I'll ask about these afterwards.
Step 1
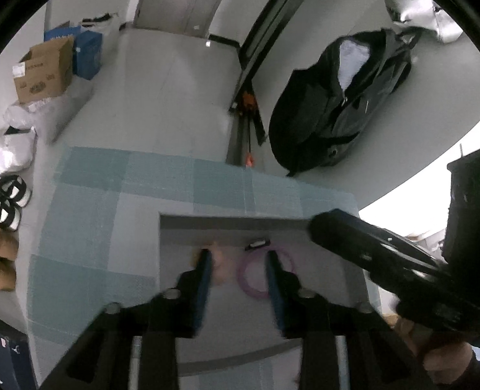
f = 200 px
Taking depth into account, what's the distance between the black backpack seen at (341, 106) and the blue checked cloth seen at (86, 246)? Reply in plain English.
A string stretched from the black backpack seen at (341, 106) to the blue checked cloth seen at (86, 246) would measure 47.9 cm.
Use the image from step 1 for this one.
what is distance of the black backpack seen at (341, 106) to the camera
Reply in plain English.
The black backpack seen at (341, 106) lies at roughly 36.1 cm from the camera.
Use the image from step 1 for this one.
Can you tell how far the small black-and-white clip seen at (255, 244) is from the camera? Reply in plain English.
The camera sees the small black-and-white clip seen at (255, 244) at a depth of 17.6 cm.
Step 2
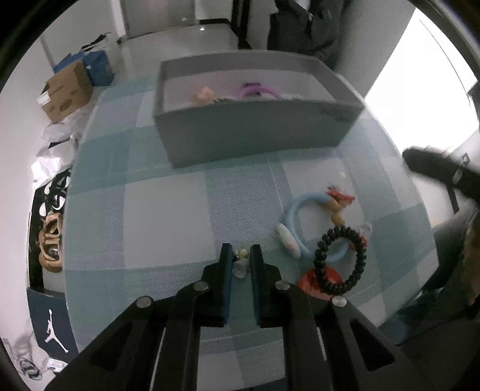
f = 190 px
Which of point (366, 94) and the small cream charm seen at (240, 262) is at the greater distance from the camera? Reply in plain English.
Ranking point (366, 94) and the small cream charm seen at (240, 262) by depth, the farther comes out as point (366, 94).
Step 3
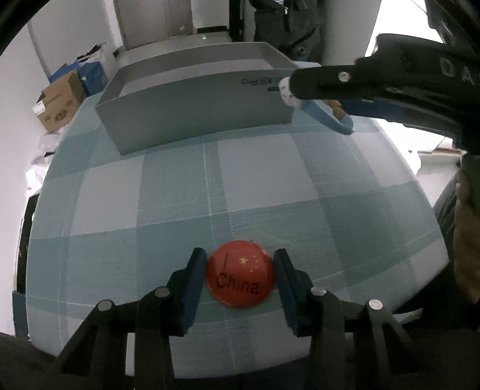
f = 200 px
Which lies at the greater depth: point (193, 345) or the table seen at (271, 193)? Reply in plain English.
Between point (193, 345) and the table seen at (271, 193), the more distant from the lens is the table seen at (271, 193).
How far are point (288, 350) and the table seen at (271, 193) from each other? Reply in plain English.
Point (288, 350) and the table seen at (271, 193) sit about 11.3 cm from each other.
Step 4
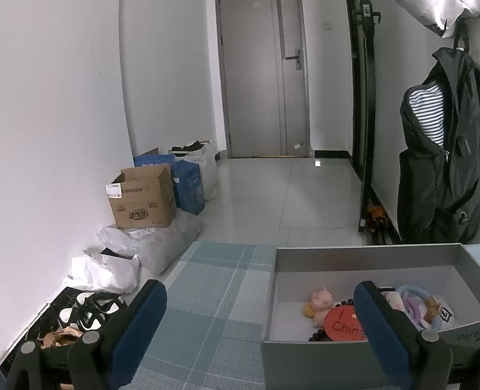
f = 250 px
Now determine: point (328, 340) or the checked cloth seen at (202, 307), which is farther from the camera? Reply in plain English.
Of point (328, 340) and the checked cloth seen at (202, 307), the more remote from the camera is the checked cloth seen at (202, 307).
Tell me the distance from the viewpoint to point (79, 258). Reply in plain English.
Point (79, 258) has a depth from the camera of 79.5 cm.
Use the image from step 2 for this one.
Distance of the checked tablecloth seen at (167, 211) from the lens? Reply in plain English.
In camera coordinates, the checked tablecloth seen at (167, 211) has a depth of 13.8 cm.
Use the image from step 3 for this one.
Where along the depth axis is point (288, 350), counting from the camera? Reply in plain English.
From the look of it, point (288, 350) is 9.1 cm from the camera.
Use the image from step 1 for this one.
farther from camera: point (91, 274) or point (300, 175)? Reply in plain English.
Between point (91, 274) and point (300, 175), the one lying at greater depth is point (300, 175).
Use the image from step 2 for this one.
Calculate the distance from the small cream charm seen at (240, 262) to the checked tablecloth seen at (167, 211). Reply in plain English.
distance from the small cream charm seen at (240, 262) to the checked tablecloth seen at (167, 211) is roughly 6.8 cm
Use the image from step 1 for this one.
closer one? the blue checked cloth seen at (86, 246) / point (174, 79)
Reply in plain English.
Between the blue checked cloth seen at (86, 246) and point (174, 79), the one closer to the camera is the blue checked cloth seen at (86, 246).
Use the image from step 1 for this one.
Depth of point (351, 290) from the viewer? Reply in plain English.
Seen from the camera, point (351, 290) lies at a depth of 16.3 cm.
